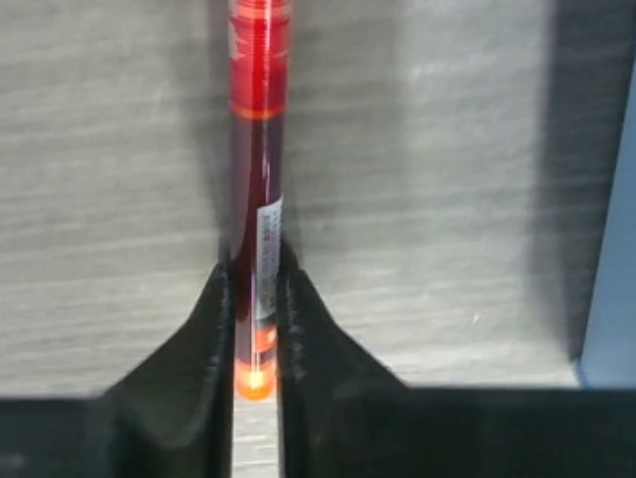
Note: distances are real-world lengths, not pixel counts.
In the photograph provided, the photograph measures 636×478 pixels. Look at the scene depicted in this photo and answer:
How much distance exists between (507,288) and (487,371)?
28mm

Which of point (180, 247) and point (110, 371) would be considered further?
point (110, 371)

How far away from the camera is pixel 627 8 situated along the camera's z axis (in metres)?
0.113

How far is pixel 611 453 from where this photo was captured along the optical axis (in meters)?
0.035

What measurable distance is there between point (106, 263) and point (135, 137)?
1.30 inches

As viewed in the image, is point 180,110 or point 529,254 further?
point 529,254

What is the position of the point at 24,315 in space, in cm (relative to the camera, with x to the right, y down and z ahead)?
(-6.6, 1.7, 15.7)

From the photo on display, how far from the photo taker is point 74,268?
0.486 feet

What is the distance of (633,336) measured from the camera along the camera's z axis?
0.140m

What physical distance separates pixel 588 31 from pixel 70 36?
86 millimetres

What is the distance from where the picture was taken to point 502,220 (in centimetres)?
14.2

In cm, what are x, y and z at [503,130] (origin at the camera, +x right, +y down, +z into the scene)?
(3.3, -2.0, 12.8)

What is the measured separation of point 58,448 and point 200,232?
0.111m

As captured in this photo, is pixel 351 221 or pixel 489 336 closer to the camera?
pixel 351 221

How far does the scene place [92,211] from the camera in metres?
0.138

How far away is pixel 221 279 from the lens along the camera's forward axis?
133 millimetres

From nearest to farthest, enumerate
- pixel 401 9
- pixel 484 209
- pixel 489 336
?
pixel 401 9, pixel 484 209, pixel 489 336

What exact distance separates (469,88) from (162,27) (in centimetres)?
5.3

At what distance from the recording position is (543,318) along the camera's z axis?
0.161 meters

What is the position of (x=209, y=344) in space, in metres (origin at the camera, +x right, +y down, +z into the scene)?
(-0.015, 0.015, 0.100)

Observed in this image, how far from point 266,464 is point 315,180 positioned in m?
0.098

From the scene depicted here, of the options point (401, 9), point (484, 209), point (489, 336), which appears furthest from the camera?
point (489, 336)

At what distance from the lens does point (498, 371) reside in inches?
6.79
